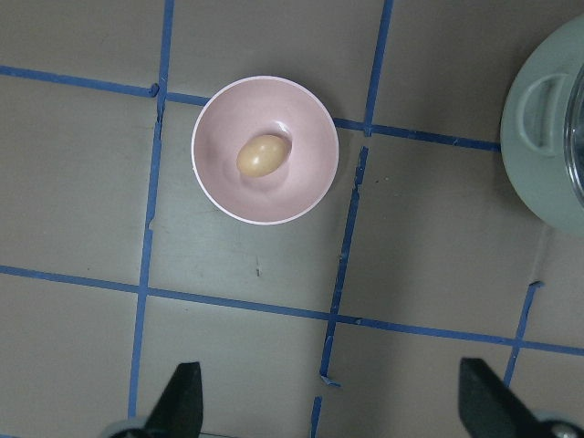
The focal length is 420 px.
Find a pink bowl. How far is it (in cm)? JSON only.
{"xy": [256, 105], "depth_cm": 46.5}
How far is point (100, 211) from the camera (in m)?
0.510
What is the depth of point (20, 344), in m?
0.543
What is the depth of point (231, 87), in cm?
42.0
